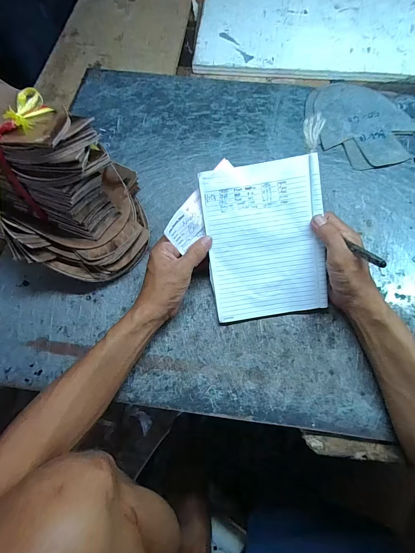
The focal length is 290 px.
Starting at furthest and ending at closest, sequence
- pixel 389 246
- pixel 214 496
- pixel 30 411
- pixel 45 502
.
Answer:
pixel 214 496
pixel 389 246
pixel 30 411
pixel 45 502

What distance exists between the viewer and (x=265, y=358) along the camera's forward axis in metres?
0.369

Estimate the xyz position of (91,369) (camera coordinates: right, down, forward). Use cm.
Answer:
(-12.6, 10.1, 31.1)

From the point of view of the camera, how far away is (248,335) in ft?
1.254

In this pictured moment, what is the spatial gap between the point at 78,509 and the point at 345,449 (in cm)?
28.2

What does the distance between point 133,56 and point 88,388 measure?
2.203 ft

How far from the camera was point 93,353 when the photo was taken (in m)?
0.319

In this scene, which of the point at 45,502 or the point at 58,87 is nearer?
the point at 45,502

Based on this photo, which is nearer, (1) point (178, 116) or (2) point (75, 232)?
(2) point (75, 232)

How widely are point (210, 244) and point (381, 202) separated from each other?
302mm

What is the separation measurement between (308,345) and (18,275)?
41.8 centimetres

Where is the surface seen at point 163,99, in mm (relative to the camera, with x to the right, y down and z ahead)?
(-86, -351, 568)

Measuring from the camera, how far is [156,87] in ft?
1.909

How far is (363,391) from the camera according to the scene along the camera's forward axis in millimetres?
348

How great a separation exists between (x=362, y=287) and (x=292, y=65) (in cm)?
52.0

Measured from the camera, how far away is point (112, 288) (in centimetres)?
41.1

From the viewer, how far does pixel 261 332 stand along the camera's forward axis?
1.257 ft

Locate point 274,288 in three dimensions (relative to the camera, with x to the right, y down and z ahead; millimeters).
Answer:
(90, 16, 384)

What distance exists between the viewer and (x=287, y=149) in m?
0.510

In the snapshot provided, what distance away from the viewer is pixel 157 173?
1.619ft

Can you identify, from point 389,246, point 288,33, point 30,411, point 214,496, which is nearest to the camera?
point 30,411

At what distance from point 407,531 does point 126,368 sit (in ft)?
4.027

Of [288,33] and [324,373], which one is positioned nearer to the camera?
[324,373]
